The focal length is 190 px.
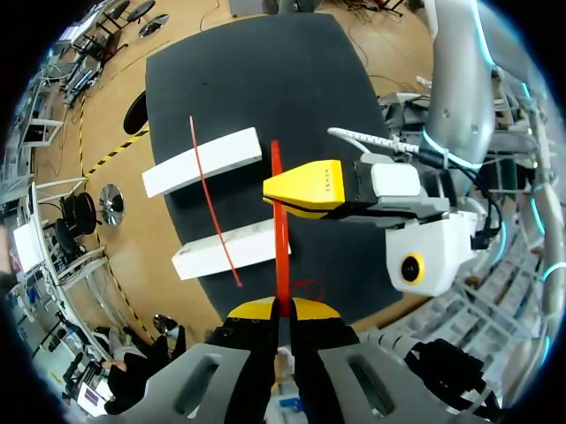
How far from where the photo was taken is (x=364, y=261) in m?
0.56

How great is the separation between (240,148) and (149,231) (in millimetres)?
1332

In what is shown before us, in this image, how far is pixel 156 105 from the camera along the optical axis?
0.38 metres

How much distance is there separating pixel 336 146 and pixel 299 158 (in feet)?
0.37

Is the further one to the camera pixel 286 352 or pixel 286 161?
pixel 286 352

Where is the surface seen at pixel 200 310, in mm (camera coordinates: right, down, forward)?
(-770, 819, 1388)

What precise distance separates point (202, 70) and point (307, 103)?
33.4 centimetres

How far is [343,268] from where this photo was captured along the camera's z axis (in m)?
0.56

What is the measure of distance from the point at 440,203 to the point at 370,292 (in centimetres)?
60.0

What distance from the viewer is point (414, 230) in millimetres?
132

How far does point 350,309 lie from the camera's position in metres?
0.60

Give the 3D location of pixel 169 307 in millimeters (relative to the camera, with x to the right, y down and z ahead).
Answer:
(-1106, 842, 1356)

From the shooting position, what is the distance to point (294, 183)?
0.358 feet

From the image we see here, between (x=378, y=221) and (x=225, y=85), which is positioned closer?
(x=378, y=221)

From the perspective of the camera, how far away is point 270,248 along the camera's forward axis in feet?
1.30

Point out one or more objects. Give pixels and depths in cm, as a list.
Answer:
- red tape [280,230]: 12.8 cm

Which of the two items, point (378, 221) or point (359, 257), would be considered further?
point (359, 257)

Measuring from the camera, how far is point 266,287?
0.54 m
